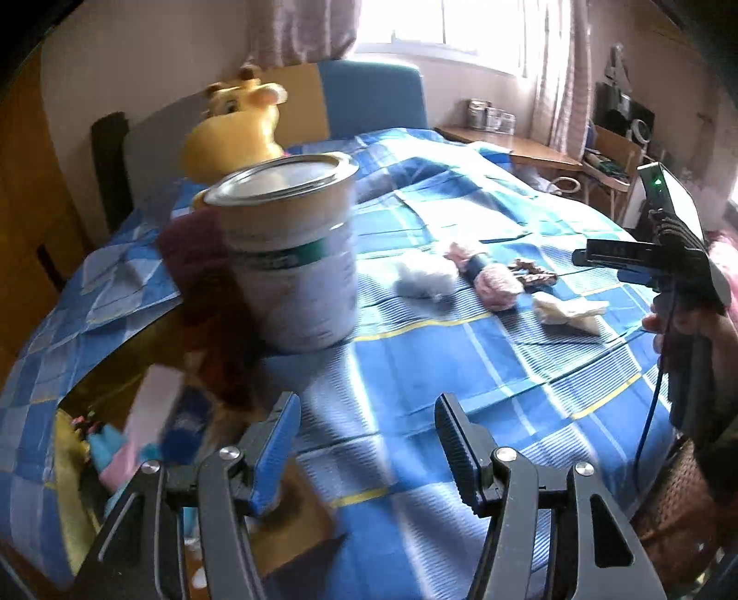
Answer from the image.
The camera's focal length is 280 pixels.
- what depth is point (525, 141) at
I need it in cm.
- approximately 103.9 centimetres
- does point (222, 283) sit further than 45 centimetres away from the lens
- no
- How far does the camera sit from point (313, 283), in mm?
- approximately 229 millimetres
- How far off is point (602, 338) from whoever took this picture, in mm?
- approximately 277 millimetres
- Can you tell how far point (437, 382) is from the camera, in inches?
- approximately 10.1 inches
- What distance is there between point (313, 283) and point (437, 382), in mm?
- approximately 144 millimetres
